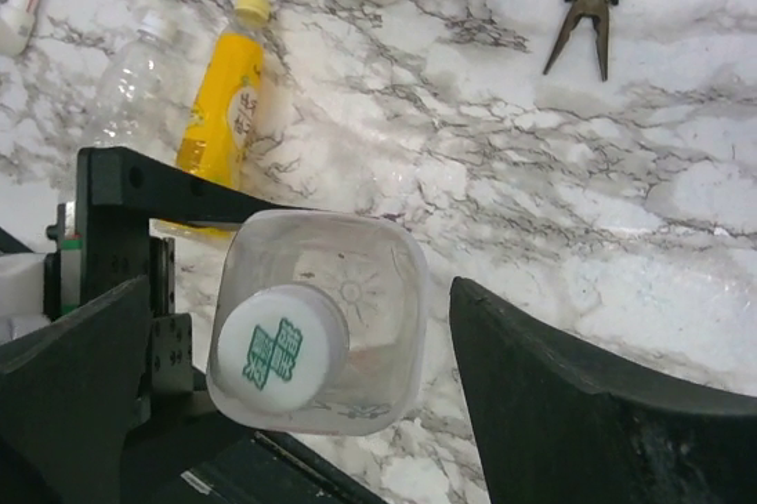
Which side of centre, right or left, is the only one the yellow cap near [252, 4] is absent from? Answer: right
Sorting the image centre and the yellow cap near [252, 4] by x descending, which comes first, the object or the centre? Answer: the centre
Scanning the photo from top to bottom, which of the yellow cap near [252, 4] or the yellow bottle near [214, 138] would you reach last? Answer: the yellow bottle
